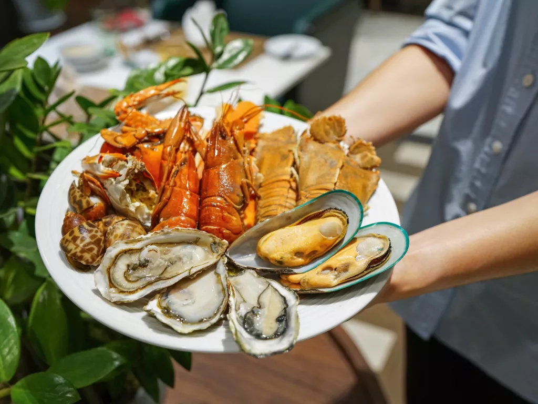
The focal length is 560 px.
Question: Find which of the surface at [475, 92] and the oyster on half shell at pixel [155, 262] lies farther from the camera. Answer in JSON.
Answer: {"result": "surface at [475, 92]"}

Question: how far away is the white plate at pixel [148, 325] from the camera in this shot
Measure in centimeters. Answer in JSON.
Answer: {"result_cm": 39.5}

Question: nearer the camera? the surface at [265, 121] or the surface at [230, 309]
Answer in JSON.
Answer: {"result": "surface at [230, 309]"}

